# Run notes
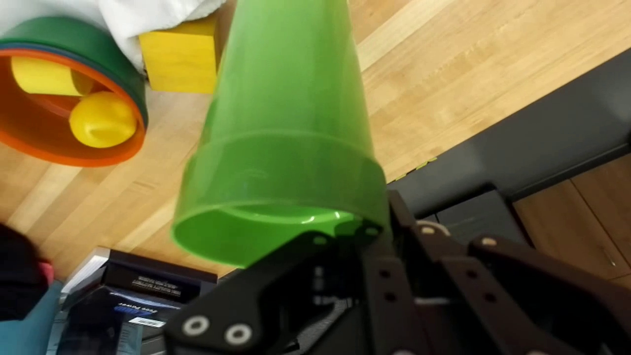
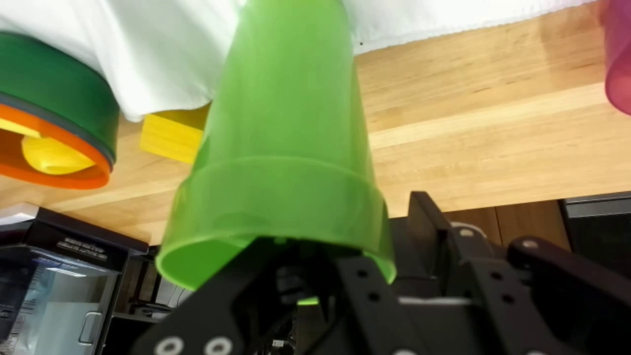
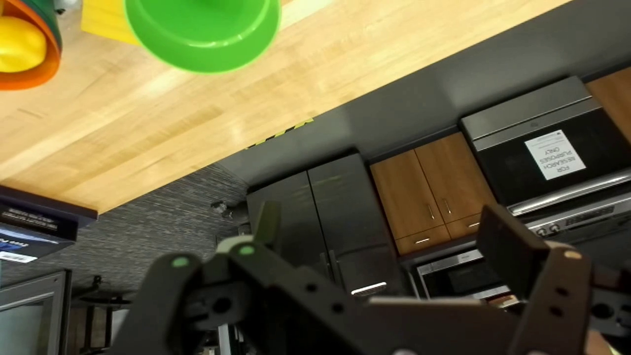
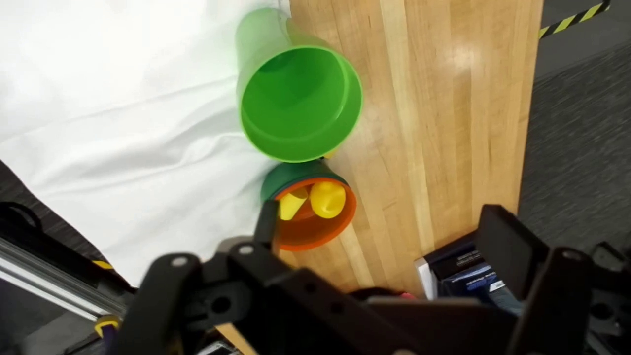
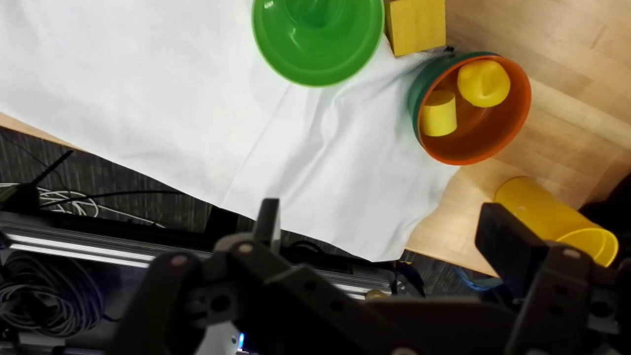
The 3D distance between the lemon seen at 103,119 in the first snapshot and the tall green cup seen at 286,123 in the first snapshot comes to 9.0 in.
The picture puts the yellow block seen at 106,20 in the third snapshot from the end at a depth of 12.1 in.
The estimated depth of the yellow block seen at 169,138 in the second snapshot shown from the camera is 9.8 in.
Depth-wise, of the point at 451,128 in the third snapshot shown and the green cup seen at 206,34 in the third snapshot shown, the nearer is the green cup seen at 206,34 in the third snapshot shown.
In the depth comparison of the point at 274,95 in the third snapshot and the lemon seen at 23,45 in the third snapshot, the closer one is the lemon seen at 23,45 in the third snapshot.
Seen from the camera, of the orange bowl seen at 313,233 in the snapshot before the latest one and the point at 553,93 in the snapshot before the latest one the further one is the point at 553,93 in the snapshot before the latest one.
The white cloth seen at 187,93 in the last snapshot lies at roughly 16.2 in from the camera.
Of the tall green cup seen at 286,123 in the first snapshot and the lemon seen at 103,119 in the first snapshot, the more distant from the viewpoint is the lemon.
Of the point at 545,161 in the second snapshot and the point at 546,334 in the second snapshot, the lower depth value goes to the point at 546,334 in the second snapshot.
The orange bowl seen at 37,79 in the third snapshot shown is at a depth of 12.9 in.
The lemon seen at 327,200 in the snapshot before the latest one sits 17.4 in from the camera.
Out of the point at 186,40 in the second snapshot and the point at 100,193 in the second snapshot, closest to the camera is the point at 186,40 in the second snapshot.
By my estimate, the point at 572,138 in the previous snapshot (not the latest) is 87.5 in from the camera.
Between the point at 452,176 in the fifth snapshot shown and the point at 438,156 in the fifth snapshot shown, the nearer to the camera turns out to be the point at 438,156 in the fifth snapshot shown.
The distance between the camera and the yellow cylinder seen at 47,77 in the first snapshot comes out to 9.9 in.
